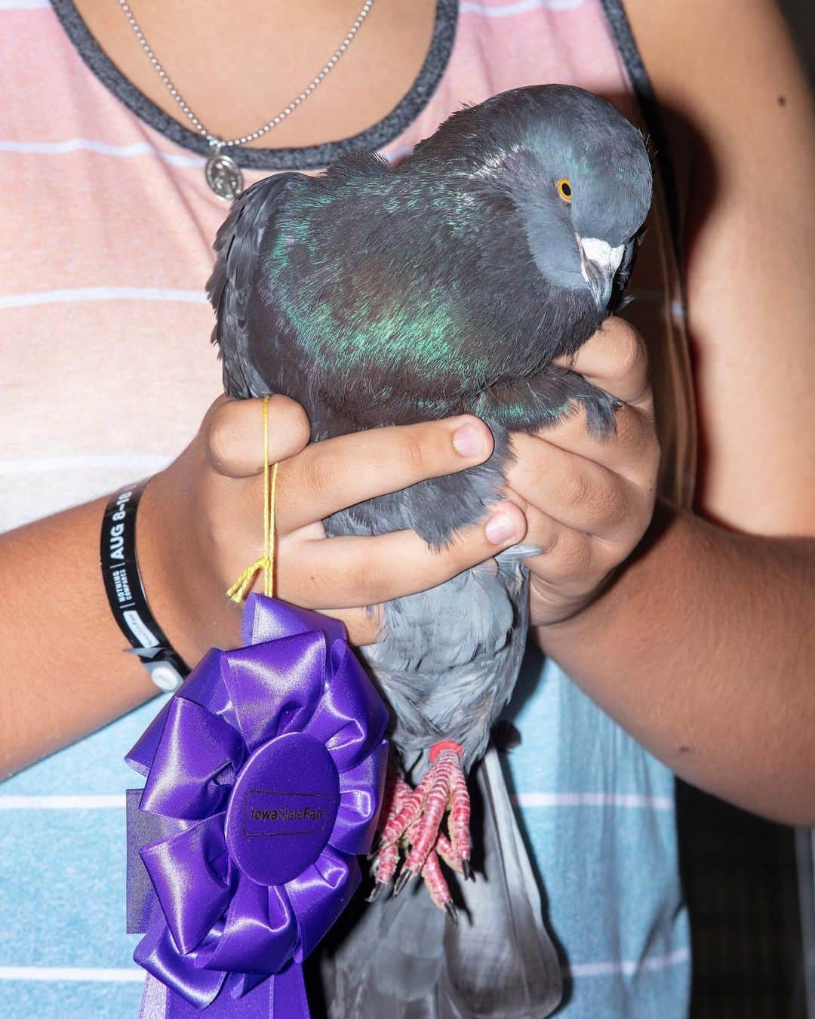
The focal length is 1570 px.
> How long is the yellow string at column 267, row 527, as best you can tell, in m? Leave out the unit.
0.056
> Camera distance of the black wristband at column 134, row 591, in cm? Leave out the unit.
47.5
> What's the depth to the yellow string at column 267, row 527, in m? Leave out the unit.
0.423
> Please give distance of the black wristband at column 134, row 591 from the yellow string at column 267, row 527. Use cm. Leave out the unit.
7.1
